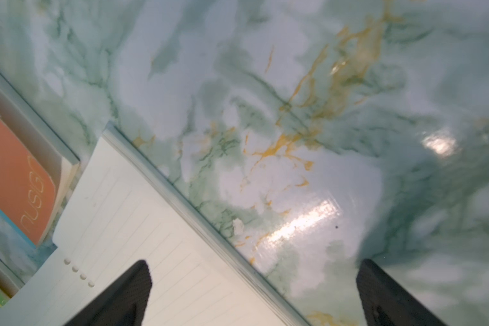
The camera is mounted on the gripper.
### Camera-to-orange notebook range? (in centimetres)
16.7 centimeters

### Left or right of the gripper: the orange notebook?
Left

